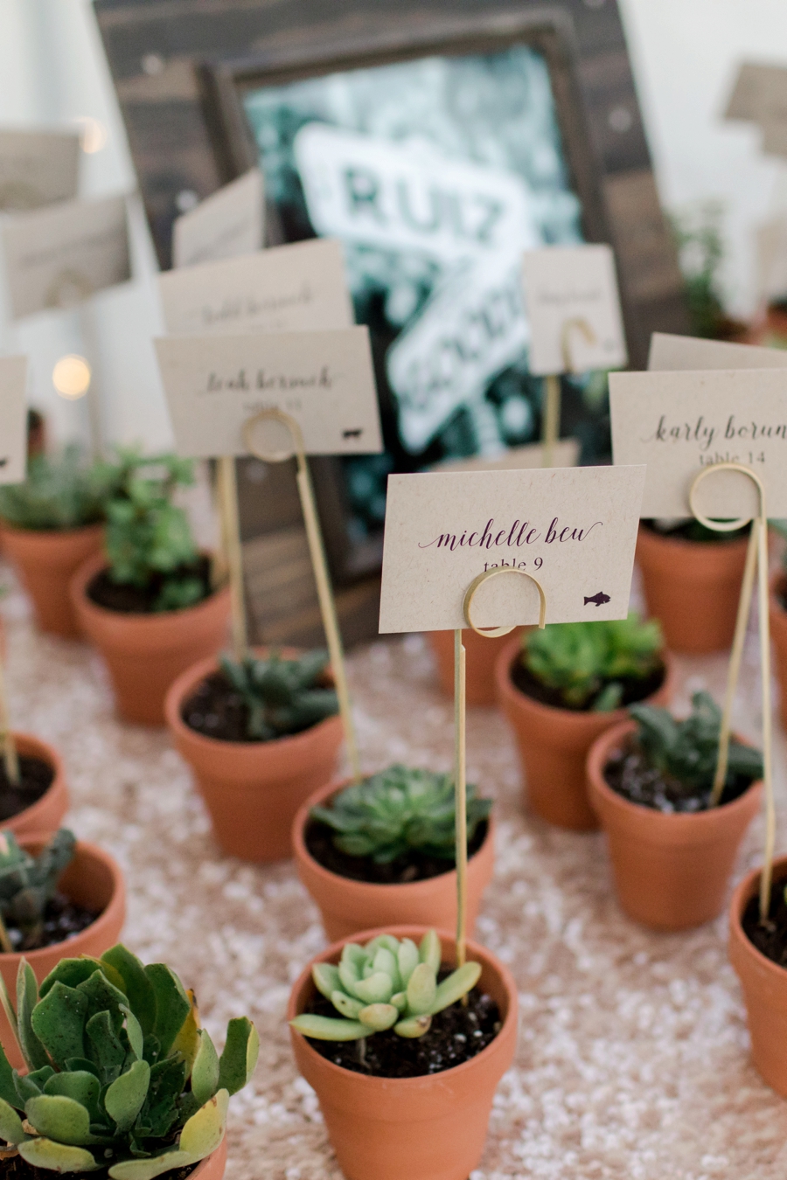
Prompt: The cream escort card at (512, 537) nearer to the lens than the terracotta pot at (668, 849)? (yes/no)
Response: Yes.

Prompt: How far back from the lens is the potted succulent arrangement at (149, 586)? Roughly is fine. Reply in plain English.
Response: I'd estimate 30 in.

Prompt: Give the range difference of point (671, 859) relative to the rosette succulent at (385, 989). Roughly is fine. Reply in plain English.
Response: Looks like 4 in.

Prompt: Is it more than 50 in from the camera to the wire loop card holder at (735, 657)? (yes/no)
Response: No.

Prompt: Checking: how far is point (32, 336) from my camera right now? Roughly is fine. Reply in plain English.
Response: Depth: 39 in.

Prompt: How far off is point (205, 86) from whoever took this picture? Roughly is fine. Reply in plain English.
Response: Close to 29 in.

Prompt: From the viewpoint of this shot, is point (614, 541) under 40 in away? (yes/no)
Response: Yes.

